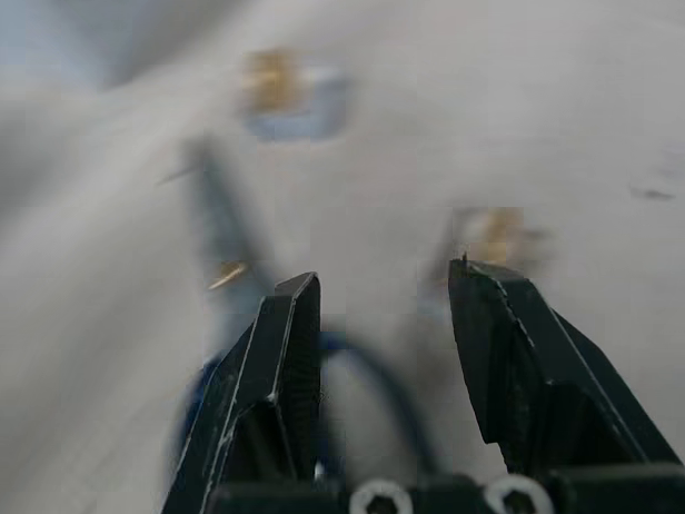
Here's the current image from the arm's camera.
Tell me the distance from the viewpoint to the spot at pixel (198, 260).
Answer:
Around 16.1 centimetres.
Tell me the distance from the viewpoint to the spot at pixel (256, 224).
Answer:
Around 16.6 centimetres.
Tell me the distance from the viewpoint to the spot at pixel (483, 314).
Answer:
Around 7.7 centimetres.
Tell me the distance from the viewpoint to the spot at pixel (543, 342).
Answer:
Around 6.6 centimetres.
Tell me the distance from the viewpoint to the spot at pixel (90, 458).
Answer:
Around 13.3 centimetres.
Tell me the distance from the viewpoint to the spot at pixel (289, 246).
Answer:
Around 16.0 centimetres.
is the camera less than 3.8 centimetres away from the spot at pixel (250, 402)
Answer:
Nope.
